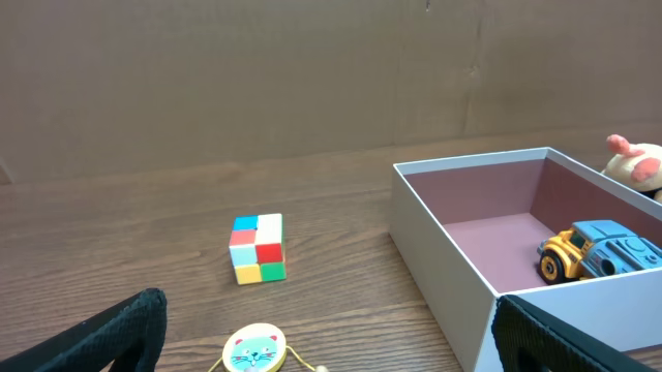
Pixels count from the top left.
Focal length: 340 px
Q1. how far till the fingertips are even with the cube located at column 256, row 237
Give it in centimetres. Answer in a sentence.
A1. The cube located at column 256, row 237 lies ahead of the gripper tips, along the gripper axis, by 19.9 centimeters.

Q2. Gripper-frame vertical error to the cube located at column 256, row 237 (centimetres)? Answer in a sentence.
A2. The TCP, moving up or down in gripper coordinates to center on the cube located at column 256, row 237, needs to go 11.4 centimeters down.

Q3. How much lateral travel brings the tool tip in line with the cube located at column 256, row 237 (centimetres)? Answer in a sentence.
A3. The lateral offset of the cube located at column 256, row 237 from the gripper fingertips is 7.3 centimeters left.

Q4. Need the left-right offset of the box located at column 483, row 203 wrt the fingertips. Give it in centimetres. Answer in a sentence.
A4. Measured sideways from the fingers, the position of the box is 18.5 centimeters right.

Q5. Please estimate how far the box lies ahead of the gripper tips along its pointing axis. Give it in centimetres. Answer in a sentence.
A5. Looking down the gripper's axis, the fingertips are behind the box by 28.9 centimeters.

